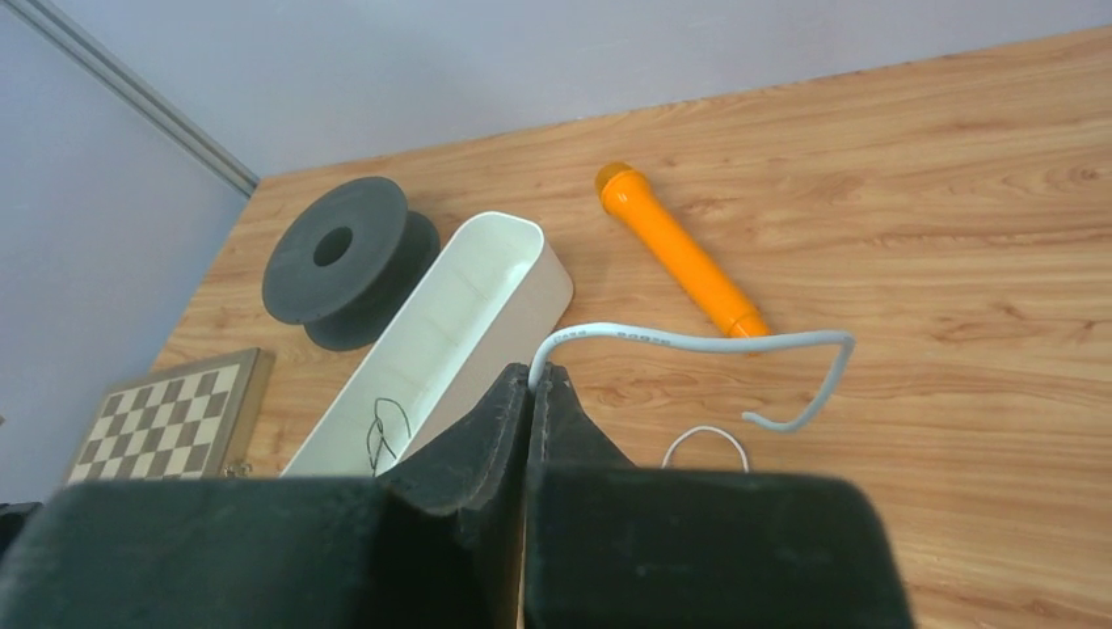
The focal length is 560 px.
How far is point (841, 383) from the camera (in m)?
0.395
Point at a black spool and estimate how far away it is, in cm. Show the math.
Location: (357, 249)
Edges: (303, 325), (401, 189)
Apparent size = sqrt((401 - 303)**2 + (325 - 189)**2) = 168 px
Actual size ~ 17.9 cm
Distance = focal length * actual size / apparent size = 560 * 17.9 / 168 = 59.7 cm
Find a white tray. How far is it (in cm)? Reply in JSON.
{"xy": [453, 324], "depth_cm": 55.2}
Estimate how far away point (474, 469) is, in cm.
8.0
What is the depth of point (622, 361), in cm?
47.6
